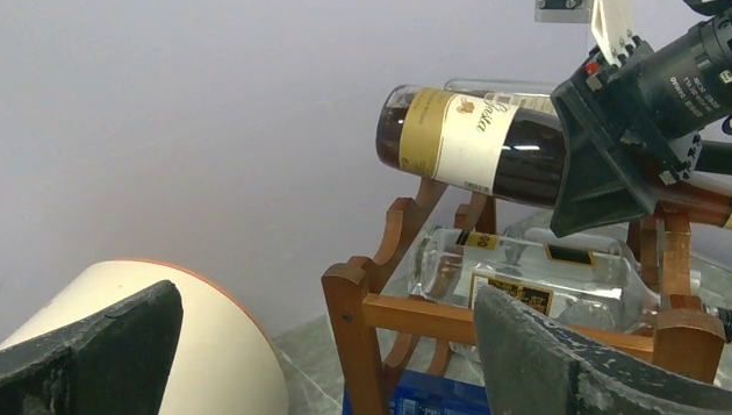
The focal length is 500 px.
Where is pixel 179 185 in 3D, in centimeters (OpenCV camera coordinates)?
(-21.6, -2.5, 57.3)

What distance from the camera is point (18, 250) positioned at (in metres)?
0.508

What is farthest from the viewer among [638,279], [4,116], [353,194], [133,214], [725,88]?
[353,194]

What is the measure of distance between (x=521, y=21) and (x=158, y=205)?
56.1 cm

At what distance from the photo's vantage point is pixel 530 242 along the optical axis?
0.480m

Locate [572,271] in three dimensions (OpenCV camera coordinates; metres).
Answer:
(0.183, 0.057, 0.450)

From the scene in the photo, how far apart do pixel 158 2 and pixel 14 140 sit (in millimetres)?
197

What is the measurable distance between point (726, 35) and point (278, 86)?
0.436m

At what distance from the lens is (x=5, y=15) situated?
447mm

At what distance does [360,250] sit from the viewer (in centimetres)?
73.5

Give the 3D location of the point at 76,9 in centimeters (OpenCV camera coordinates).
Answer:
(-27.6, -18.8, 47.3)

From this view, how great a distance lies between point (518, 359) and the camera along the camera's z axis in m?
0.109

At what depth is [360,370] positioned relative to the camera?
380 mm

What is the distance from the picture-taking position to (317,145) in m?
0.646

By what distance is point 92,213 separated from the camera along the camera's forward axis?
534mm

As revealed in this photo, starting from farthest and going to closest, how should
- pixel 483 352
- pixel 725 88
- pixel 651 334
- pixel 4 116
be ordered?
pixel 4 116 > pixel 651 334 > pixel 725 88 > pixel 483 352

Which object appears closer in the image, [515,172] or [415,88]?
[515,172]

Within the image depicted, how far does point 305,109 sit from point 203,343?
335 millimetres

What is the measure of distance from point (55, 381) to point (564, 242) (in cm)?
46.2

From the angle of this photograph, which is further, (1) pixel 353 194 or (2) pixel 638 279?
(1) pixel 353 194

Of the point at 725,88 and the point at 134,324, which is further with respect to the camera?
the point at 725,88

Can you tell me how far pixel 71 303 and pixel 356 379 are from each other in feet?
0.775

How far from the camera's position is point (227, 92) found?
568 millimetres
